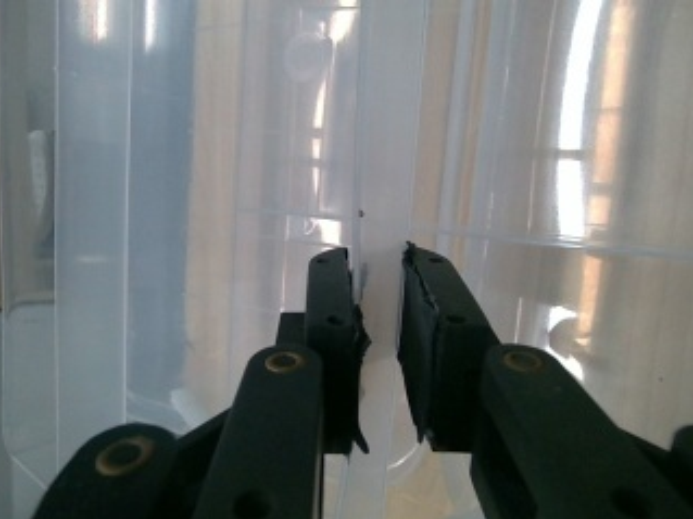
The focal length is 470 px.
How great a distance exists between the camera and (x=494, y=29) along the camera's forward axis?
259 millimetres

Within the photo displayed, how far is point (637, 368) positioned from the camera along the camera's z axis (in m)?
0.236

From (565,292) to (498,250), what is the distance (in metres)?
0.041

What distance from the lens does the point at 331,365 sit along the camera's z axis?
78 mm

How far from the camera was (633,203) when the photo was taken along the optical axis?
0.231 meters

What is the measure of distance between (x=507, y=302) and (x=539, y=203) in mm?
57

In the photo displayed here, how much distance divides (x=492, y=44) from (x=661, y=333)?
0.171m

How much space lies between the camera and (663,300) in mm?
227

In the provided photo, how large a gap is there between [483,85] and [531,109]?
30 mm

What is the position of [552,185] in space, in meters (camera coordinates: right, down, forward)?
(0.107, -0.038, 0.249)

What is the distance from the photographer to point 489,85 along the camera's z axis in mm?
263

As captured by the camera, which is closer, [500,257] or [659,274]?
[659,274]

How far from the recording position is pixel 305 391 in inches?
2.59

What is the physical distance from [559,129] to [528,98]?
0.076 ft

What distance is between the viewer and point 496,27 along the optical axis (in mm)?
258

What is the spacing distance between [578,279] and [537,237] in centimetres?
2.9

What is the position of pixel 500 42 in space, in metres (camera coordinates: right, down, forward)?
(0.083, -0.118, 0.258)

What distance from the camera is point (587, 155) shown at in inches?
9.43

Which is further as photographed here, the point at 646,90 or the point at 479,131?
the point at 479,131

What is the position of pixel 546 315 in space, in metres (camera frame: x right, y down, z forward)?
(0.107, 0.030, 0.257)

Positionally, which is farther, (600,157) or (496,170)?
(496,170)
